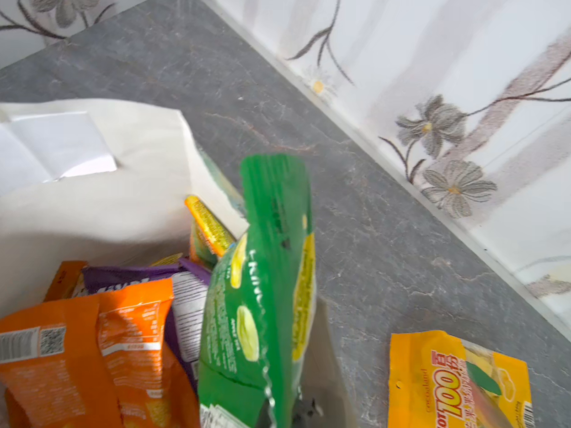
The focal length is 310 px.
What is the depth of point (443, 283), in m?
0.476
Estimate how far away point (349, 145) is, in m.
0.519
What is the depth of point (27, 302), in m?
0.231
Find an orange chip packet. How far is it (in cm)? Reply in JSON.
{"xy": [90, 369], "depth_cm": 19.9}
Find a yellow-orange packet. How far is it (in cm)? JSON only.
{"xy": [461, 407], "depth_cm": 33.2}
